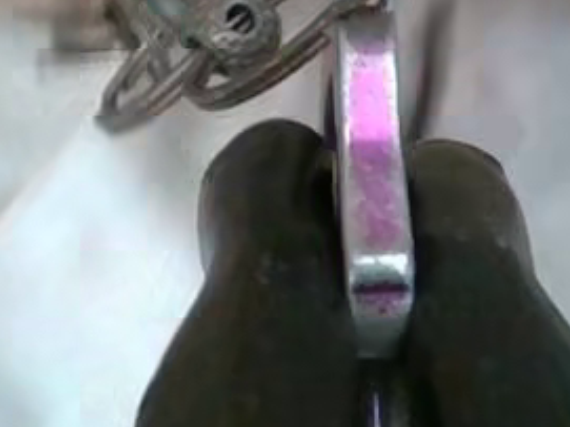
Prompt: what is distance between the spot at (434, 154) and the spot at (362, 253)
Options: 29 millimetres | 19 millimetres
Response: 19 millimetres

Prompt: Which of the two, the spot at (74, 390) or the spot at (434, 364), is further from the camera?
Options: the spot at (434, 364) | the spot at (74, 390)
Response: the spot at (74, 390)

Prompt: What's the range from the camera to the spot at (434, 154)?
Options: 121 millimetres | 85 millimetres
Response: 85 millimetres

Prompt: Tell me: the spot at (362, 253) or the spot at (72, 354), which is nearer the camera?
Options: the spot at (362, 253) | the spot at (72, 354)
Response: the spot at (362, 253)

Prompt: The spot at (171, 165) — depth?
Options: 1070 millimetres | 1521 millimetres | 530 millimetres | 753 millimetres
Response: 753 millimetres

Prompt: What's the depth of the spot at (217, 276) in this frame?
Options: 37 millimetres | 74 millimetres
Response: 74 millimetres

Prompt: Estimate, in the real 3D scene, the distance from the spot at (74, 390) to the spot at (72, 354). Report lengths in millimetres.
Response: 29 millimetres

